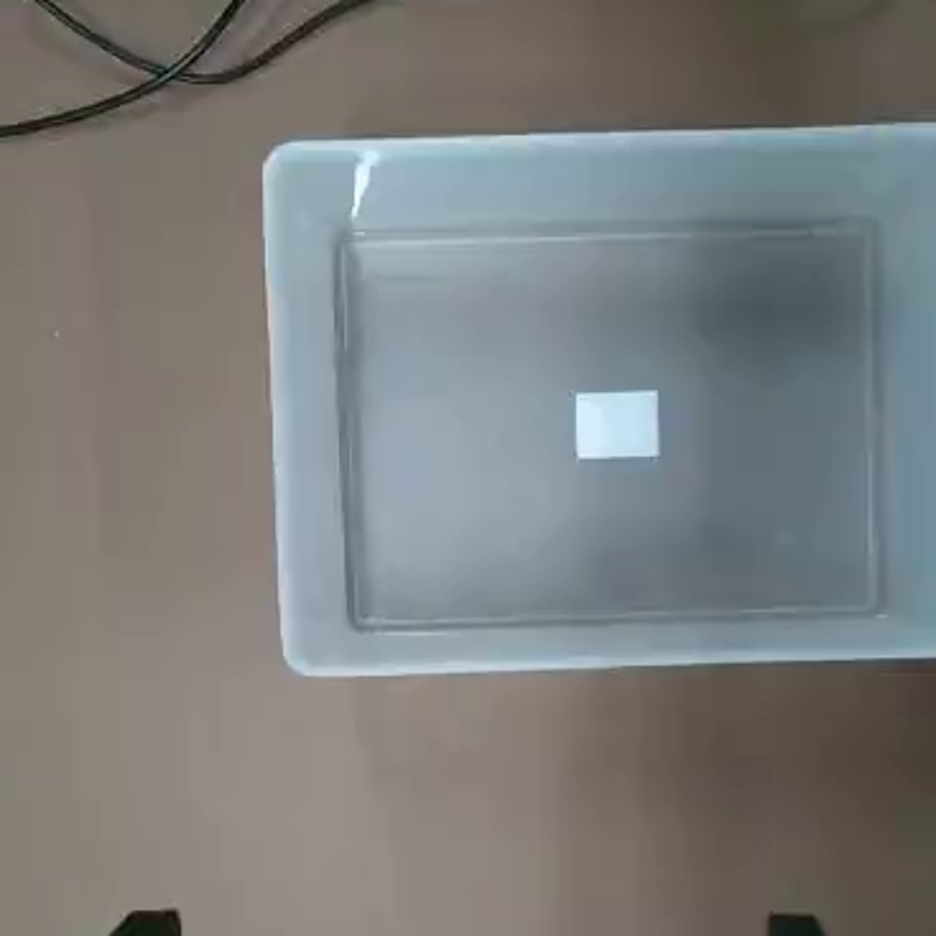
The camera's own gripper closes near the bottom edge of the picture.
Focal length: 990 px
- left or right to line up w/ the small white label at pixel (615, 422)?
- right
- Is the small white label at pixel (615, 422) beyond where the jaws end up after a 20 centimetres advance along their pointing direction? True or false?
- true
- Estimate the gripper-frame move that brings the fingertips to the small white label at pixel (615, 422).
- right 4.8 centimetres, up 10.3 centimetres and forward 41.3 centimetres
